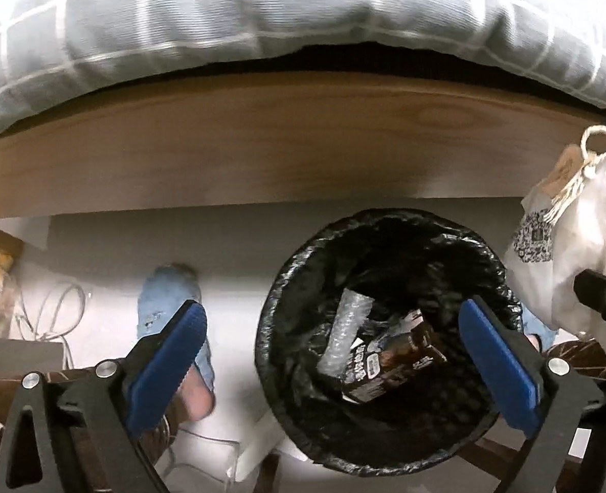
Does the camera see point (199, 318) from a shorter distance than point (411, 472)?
yep

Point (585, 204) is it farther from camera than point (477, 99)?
nope

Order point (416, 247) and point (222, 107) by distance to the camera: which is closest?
Point (222, 107), I think.

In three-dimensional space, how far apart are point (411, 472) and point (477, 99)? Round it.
I'd say 33 cm.

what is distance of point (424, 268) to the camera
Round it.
I'd estimate 36 cm.

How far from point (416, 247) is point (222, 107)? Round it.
Roughly 26 cm.

